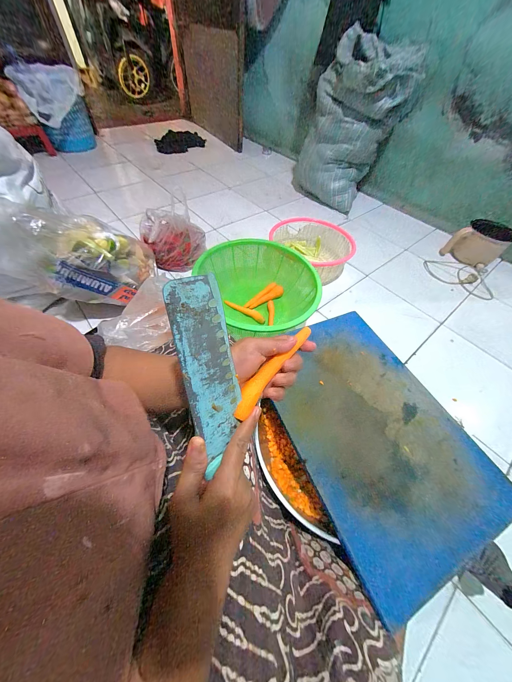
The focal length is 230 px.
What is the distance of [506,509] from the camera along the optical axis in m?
0.38

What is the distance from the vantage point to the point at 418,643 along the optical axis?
1.261 ft

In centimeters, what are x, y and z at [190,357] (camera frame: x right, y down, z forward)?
(-5.7, 1.5, 20.1)

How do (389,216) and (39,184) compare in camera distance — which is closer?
(39,184)

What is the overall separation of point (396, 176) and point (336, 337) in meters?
1.11

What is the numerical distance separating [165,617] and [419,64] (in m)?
1.45

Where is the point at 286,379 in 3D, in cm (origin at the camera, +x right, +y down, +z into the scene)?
(3.7, 4.6, 27.3)

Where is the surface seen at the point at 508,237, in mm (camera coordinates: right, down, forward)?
(986, -407, 894)

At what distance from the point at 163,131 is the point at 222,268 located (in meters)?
1.72

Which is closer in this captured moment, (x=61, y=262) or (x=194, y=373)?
(x=194, y=373)

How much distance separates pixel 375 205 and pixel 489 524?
4.494 feet

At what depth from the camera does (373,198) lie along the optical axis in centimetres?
124.9

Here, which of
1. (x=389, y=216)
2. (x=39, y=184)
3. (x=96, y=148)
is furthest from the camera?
(x=96, y=148)

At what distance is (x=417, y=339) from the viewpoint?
74.4 centimetres

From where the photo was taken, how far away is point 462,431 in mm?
454

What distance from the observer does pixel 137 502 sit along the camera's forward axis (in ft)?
0.73

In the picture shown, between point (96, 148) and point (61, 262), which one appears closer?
point (61, 262)

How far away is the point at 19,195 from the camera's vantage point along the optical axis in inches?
21.19

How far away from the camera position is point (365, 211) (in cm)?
119.7

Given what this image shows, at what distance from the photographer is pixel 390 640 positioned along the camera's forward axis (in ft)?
0.97

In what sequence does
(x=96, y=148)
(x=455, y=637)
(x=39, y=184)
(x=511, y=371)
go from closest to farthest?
(x=455, y=637), (x=39, y=184), (x=511, y=371), (x=96, y=148)

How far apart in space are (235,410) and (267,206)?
1.22 meters

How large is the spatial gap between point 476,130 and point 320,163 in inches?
23.13
